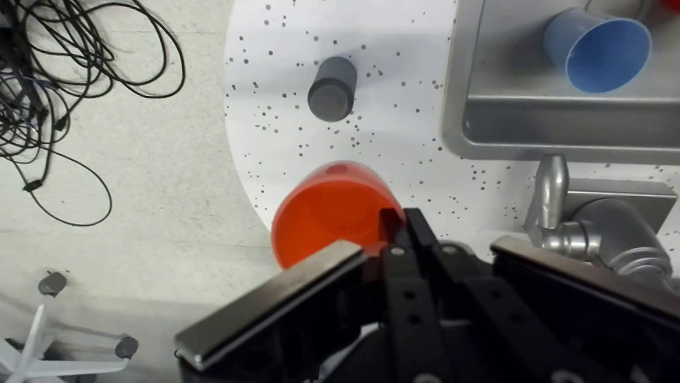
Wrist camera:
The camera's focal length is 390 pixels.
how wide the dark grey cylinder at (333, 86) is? 2.5 cm
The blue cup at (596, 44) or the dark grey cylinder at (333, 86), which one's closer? the dark grey cylinder
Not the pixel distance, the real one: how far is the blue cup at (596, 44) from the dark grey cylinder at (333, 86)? 18.3 cm
